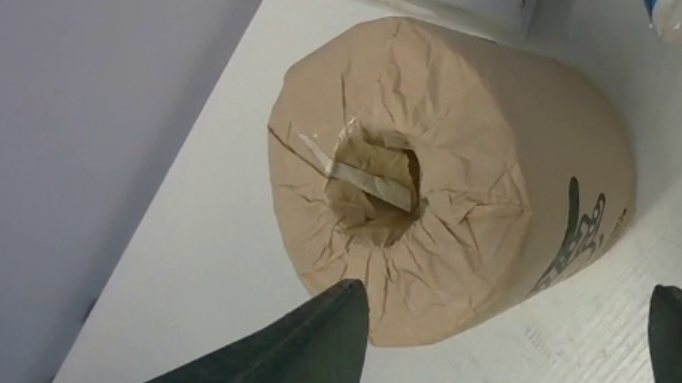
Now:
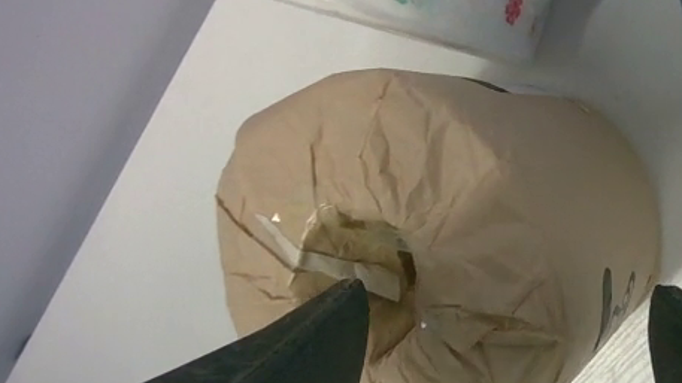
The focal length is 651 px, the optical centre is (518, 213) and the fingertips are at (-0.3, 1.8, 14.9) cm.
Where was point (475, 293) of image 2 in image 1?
[463, 178]
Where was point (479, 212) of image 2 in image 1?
[467, 117]
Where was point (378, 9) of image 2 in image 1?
out of view
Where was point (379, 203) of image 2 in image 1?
[393, 116]
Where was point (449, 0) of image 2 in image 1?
out of view
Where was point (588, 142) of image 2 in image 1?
[565, 88]
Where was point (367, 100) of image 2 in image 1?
[384, 38]
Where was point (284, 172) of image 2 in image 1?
[321, 98]
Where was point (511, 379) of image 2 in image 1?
[491, 246]
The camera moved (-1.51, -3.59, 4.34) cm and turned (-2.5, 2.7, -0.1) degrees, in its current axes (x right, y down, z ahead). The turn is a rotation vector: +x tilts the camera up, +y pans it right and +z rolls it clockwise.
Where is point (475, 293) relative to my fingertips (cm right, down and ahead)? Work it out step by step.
Match in image 1: (463, 178)
Lens distortion: small
Corrected for the turn = (463, 178) rotated by (2.5, -2.7, 0.1) degrees = (432, 149)
Shift in y = 149 - 293 = -144 px
Pixels from centre = 149 - 213 = -64 px
Depth = (focal length × move down - pixels from centre × move ahead) / shift = (651 × (-3.59) - (-64) × 4.34) / (-144) = (-2337.09 - (-277.76)) / (-144) = -2059.33 / (-144) = 14.3 cm
Right of the camera = (x - centre x) × depth / focal length = (475 - 518) × 14.3 / 651 = -0.9 cm
Down from the camera = (y - centre y) × depth / focal length = (293 - 213) × 14.3 / 651 = 1.8 cm
From the fingertips = (right, down, depth) - fingertips = (-0.9, 1.8, 14.3) - (-0.3, 1.8, 14.9) = (-0.6, 0.0, -0.6) cm
Between the fingers? yes
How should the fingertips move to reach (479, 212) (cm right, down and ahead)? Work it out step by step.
Match in image 1: (467, 117)
Lens distortion: small
Corrected for the turn = (467, 117) rotated by (2.5, -2.7, 0.1) degrees = (436, 87)
Shift in y = 87 - 212 = -125 px
Pixels from centre = 87 - 213 = -126 px
Depth = (focal length × move down - pixels from centre × move ahead) / shift = (651 × (-3.59) - (-126) × 4.34) / (-125) = (-2337.09 - (-546.84)) / (-125) = -1790.25 / (-125) = 14.3 cm
Right of the camera = (x - centre x) × depth / focal length = (479 - 518) × 14.3 / 651 = -0.9 cm
Down from the camera = (y - centre y) × depth / focal length = (212 - 213) × 14.3 / 651 = 0.0 cm
From the fingertips = (right, down, depth) - fingertips = (-0.9, 0.0, 14.3) - (-0.3, 1.8, 14.9) = (-0.6, -1.8, -0.6) cm
Between the fingers? maybe
